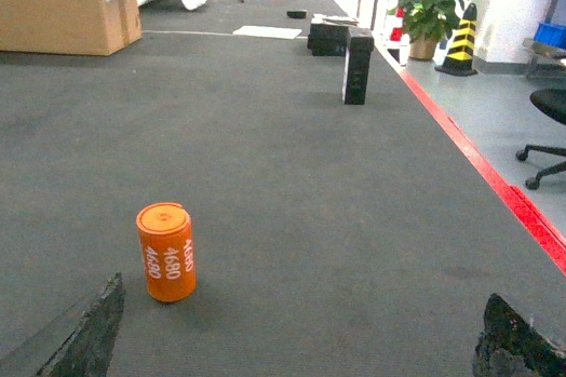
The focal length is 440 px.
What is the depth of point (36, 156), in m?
0.653
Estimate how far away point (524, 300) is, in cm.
41.0
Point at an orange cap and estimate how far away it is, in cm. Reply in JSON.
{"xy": [165, 252], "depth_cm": 36.1}
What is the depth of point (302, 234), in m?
0.490
